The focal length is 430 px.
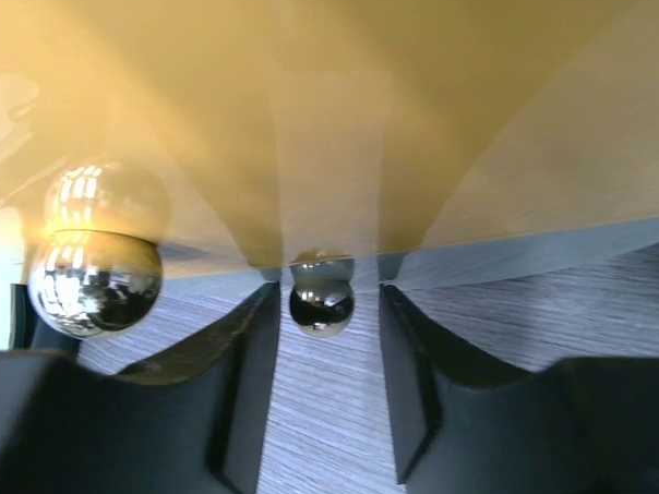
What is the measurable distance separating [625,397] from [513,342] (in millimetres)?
143

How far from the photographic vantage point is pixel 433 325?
0.105 meters

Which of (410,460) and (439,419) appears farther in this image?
(410,460)

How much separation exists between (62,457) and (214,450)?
3.9 cm

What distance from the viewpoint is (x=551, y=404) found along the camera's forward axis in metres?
0.039

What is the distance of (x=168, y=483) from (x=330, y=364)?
14.9 centimetres

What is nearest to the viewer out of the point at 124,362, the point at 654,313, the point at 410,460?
the point at 410,460

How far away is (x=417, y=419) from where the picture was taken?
84mm

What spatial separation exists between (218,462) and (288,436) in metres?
0.147

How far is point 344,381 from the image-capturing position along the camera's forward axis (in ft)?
0.663

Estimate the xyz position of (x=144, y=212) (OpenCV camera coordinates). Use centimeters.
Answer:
(-3.2, -0.6, 7.4)

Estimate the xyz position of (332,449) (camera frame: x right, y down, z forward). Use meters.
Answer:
(0.001, 0.095, 0.199)

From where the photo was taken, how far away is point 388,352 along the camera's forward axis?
0.126 meters

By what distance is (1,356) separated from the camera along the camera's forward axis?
0.035 m

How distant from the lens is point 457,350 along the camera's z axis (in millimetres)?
88

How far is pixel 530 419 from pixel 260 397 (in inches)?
3.44

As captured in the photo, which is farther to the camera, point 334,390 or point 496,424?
point 334,390

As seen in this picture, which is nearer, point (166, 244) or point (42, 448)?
point (42, 448)

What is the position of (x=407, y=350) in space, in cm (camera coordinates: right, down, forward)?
(1.7, 2.3, 9.4)

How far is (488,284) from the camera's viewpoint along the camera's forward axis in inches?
6.84

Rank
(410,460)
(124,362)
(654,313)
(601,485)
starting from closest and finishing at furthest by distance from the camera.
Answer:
(601,485) < (410,460) < (654,313) < (124,362)

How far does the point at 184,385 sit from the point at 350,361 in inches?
5.82

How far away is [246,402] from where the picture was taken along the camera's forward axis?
98 mm
